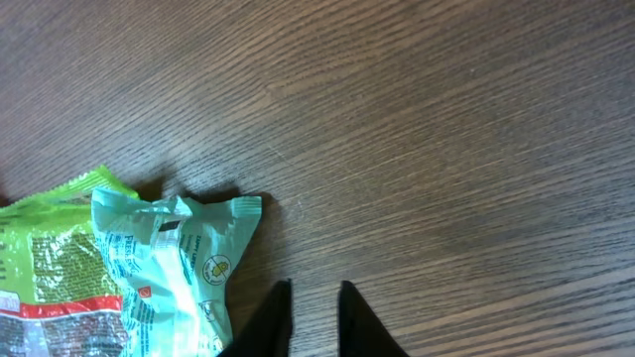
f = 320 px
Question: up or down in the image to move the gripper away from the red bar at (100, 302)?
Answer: up

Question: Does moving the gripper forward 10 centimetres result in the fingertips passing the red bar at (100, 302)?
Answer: yep

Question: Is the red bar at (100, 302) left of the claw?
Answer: yep

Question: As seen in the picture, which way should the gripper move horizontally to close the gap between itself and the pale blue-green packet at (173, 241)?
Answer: left

